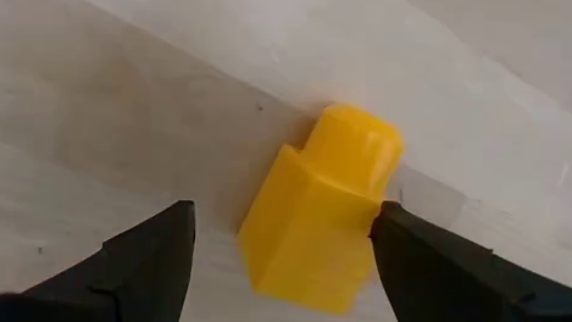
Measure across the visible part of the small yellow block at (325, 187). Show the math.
True span ≈ 6.2 cm
Opposite edges: (290, 301), (351, 105)
Apparent span = √((351 - 290)² + (301 - 105)²) = 205 px
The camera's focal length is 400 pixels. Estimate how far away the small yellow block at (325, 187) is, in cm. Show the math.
Distance = focal length × true span / apparent span = 400 × 6.2 / 205 = 12.1 cm
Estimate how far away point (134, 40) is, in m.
0.12
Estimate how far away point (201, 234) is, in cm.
14.2
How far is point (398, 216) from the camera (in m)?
0.09
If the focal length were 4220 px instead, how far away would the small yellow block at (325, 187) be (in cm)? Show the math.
Distance = focal length × true span / apparent span = 4220 × 6.2 / 205 = 127.6 cm
